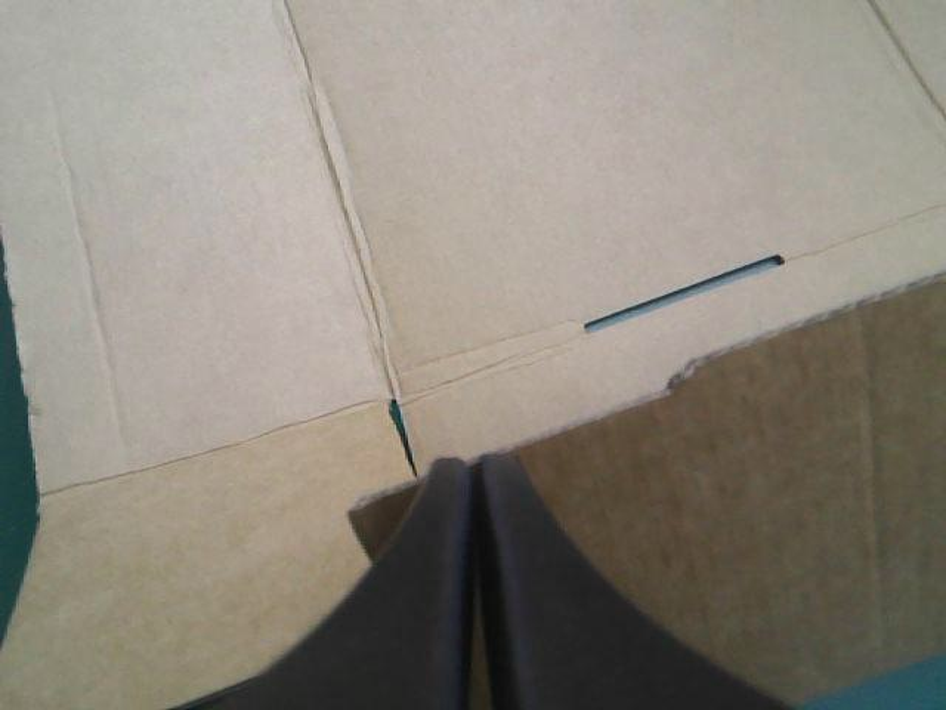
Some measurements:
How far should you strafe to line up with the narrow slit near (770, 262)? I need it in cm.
8.4 to the right

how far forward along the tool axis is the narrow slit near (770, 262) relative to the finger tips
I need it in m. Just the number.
0.097

